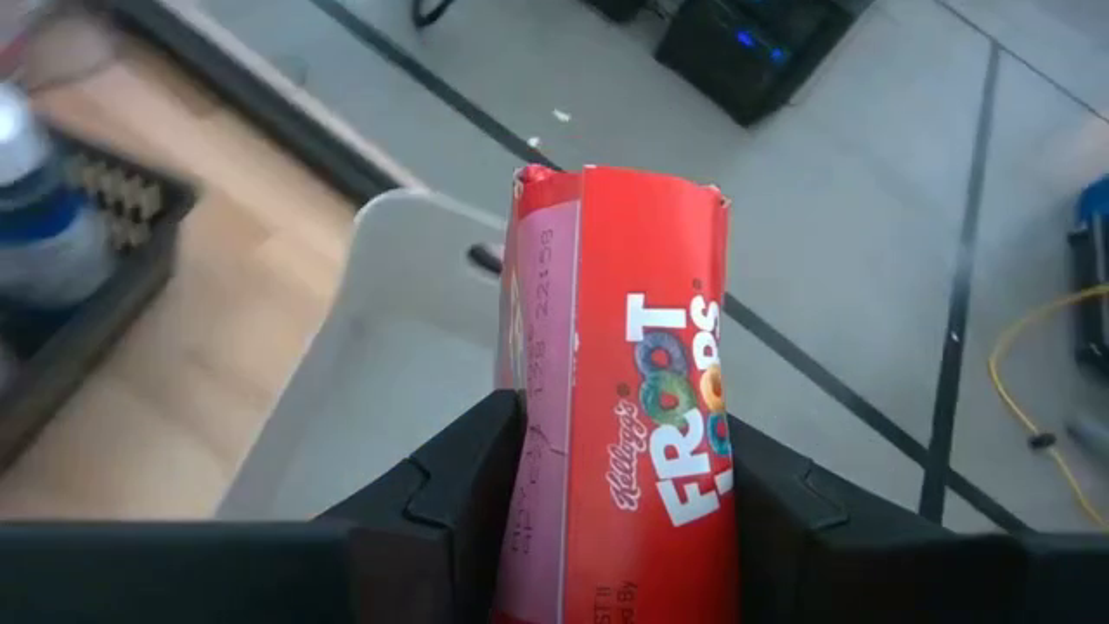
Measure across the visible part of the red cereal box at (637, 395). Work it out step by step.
Actual size ≈ 2.9 cm
Endpoints: (524, 395), (721, 395)
Size in pixels = 721 − 524 = 197 px
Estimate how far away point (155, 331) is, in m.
0.232
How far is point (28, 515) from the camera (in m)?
0.190
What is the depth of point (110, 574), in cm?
3.4
